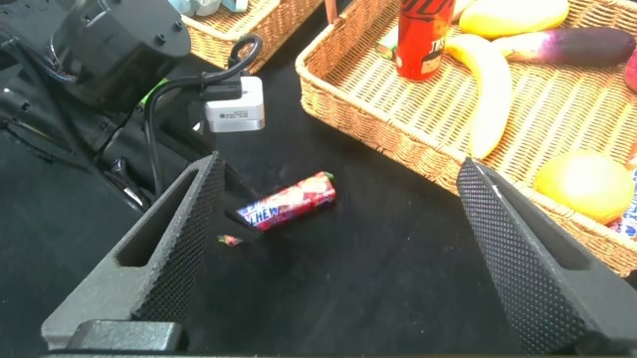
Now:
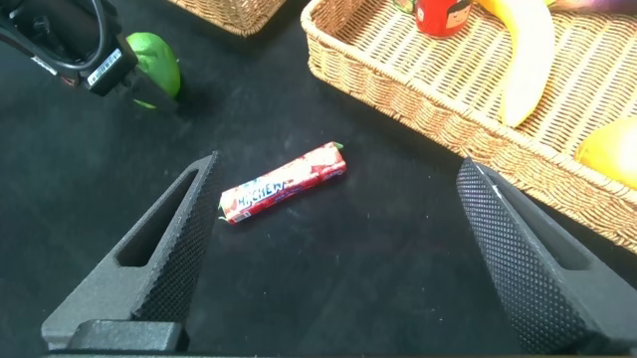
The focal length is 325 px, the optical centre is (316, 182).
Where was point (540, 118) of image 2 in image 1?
[504, 151]
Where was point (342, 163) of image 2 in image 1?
[332, 191]
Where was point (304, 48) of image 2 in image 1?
[297, 88]
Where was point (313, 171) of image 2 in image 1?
[305, 198]
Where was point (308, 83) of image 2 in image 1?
[300, 119]
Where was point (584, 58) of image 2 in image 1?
[539, 100]
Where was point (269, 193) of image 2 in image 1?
[266, 217]
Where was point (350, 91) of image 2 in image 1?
[339, 127]
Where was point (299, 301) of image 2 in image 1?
[293, 317]
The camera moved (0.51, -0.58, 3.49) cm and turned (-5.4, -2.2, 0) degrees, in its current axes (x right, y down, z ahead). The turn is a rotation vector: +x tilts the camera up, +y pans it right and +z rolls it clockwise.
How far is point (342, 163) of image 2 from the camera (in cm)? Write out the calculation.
Same point in image 1: (332, 191)
Lens distortion: small
With the camera's turn undone = (332, 191) rotated by (5.4, 2.2, 0) degrees = (345, 160)
Disparity in x = 345 − 342 = 3 px, too small to triangulate
Estimated depth ≈ 31.7 cm
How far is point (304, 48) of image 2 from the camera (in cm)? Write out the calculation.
Same point in image 1: (297, 88)
Lens distortion: small
With the camera's turn undone = (297, 88) rotated by (5.4, 2.2, 0) degrees = (309, 54)
Disparity in y = 54 − 48 = 6 px, too small to triangulate
Estimated depth ≈ 39.6 cm
